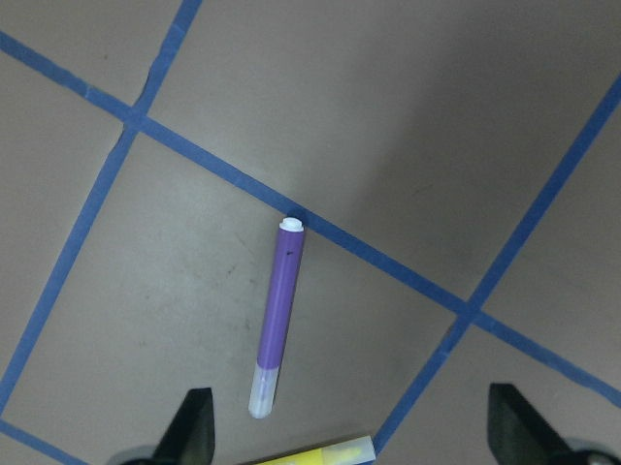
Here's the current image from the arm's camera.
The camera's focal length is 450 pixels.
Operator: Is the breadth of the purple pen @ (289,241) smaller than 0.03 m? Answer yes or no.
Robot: Yes.
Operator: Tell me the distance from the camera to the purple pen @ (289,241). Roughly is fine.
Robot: About 0.27 m.
